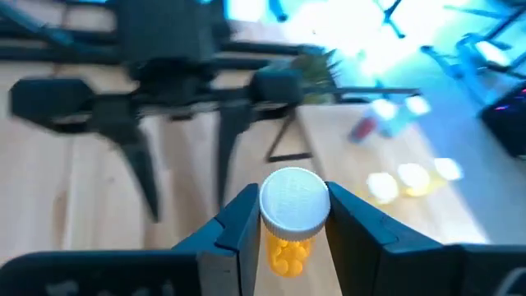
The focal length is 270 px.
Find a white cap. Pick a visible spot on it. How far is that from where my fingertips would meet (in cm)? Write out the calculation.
Where the fingertips would meet: pixel (294, 193), depth: about 10.9 cm
White cap: pixel (294, 201), depth: about 9.6 cm
Forward = object depth - fingertip depth = 9.6 - 10.9 = -1.3 cm
Right of the fingertips: about -0.1 cm
Down from the fingertips: about 0.0 cm
Total distance = sqrt(forward^2 + right^2 + down^2) = sqrt((-1.3)^2 + (-0.1)^2 + 0.0^2) = 1.3 cm
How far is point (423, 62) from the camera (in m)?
2.678
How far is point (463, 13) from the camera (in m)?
3.616
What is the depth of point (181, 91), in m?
0.192
